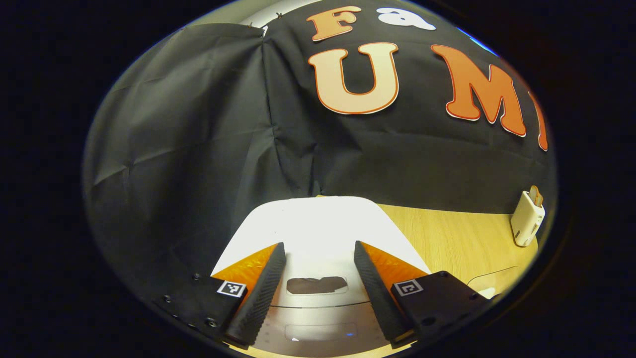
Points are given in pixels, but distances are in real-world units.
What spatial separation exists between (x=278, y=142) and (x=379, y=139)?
33.9 cm

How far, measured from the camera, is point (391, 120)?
27.2cm

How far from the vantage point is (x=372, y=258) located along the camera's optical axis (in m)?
0.114

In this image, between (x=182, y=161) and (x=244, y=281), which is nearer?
(x=244, y=281)

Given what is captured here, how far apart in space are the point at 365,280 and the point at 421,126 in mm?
294

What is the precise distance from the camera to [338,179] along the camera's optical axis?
0.394 m

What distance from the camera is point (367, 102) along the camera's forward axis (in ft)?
0.930

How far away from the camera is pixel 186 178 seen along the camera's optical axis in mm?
366

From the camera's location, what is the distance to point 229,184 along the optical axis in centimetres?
46.1

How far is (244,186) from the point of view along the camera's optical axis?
484 mm

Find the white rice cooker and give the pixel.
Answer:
(312, 229)

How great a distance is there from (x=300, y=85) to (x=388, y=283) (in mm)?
501

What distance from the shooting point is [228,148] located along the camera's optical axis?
17.03 inches

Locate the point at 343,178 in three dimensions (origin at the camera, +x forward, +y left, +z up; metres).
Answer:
(0.383, -0.061, 0.006)

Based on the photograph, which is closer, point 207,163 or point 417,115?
point 417,115

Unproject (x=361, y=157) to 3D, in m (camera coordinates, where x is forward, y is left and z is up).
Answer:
(0.338, -0.097, 0.058)

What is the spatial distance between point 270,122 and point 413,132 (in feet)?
1.424

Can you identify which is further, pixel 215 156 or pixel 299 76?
pixel 215 156
